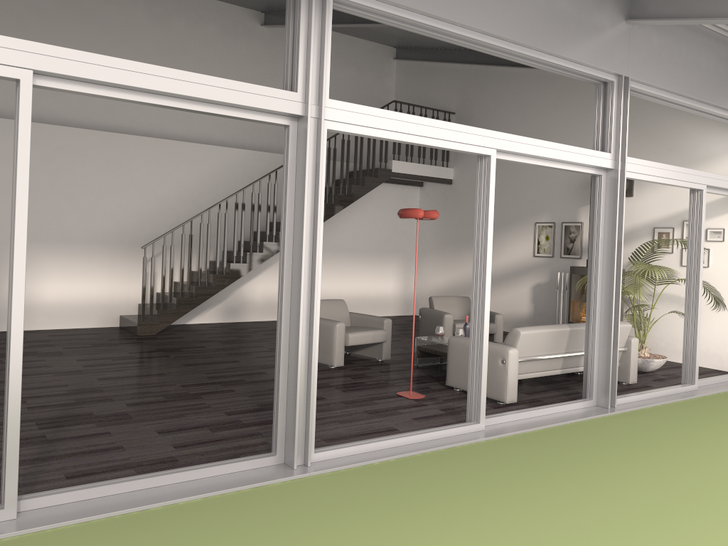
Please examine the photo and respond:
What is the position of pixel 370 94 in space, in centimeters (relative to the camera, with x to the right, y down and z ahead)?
(13, -334, 1363)

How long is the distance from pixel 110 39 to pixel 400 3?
7.97 meters

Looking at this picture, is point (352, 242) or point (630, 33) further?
point (352, 242)

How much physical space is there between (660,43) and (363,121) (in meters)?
3.60

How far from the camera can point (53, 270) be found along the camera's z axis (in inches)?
365

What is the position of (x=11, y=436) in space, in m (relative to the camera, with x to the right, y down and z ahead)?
(-1.72, 0.92, 3.07)

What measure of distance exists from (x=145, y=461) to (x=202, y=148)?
729 centimetres

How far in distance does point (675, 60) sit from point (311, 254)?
4.49 metres

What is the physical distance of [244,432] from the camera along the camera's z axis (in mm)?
4686

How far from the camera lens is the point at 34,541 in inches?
115

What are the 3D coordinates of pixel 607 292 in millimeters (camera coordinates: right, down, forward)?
(2247, 405, 5814)

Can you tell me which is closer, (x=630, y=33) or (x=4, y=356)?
(x=630, y=33)

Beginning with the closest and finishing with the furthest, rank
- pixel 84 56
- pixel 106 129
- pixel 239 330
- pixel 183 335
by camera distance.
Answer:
pixel 84 56 → pixel 183 335 → pixel 239 330 → pixel 106 129

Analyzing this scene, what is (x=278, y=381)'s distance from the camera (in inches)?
157

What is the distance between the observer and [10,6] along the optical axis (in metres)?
9.73

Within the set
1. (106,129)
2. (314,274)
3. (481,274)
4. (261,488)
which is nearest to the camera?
(261,488)

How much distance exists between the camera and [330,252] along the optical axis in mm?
11991

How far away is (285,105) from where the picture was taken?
3852 mm

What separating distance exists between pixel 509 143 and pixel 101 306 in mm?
7190

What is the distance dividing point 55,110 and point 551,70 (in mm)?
8091

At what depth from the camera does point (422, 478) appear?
12.8ft

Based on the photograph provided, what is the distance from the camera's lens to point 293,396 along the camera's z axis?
3943 millimetres
